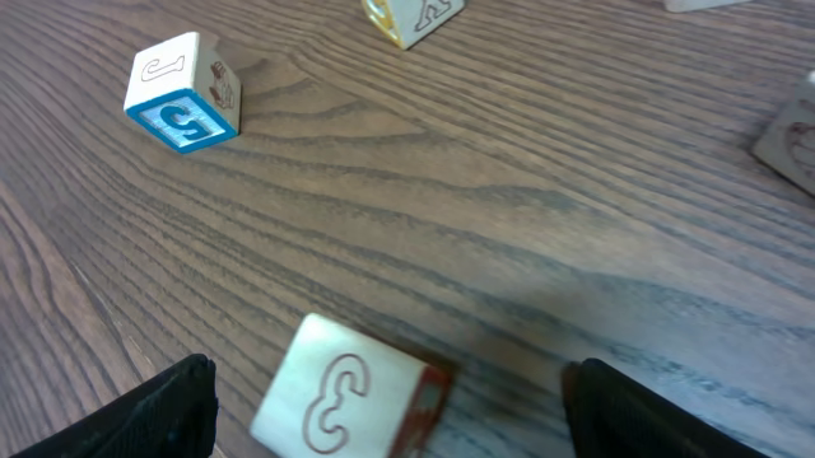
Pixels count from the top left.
If this photo were flipped top-to-bottom, would the numbered cube seen at x=182, y=99 appear to the left or right of the pale printed cube seen at x=785, y=146?
Answer: left
If you cropped inward from the right edge of this photo, which would be cut off first, the numbered cube seen at x=182, y=99 or the pale printed cube seen at x=785, y=146?
Answer: the pale printed cube
When painting this scene from back to front, would the pale printed cube seen at x=785, y=146 be painted after the numbered cube seen at x=182, y=99?
Answer: yes
